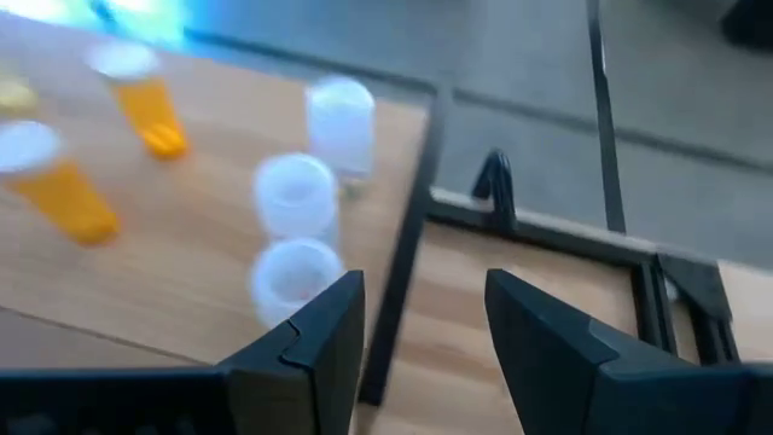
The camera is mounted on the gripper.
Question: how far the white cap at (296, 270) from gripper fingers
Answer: The Euclidean distance from the gripper fingertips to the white cap at (296, 270) is 5.3 cm.

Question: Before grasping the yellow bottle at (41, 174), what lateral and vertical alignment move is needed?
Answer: Centering the claw on the yellow bottle at (41, 174) means moving it 15.2 cm to the left and 1.7 cm up.

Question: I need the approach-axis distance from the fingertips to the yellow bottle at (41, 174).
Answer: Ignoring sideways offset, the yellow bottle at (41, 174) is ahead of the fingertips along the approach axis by 5.5 cm.

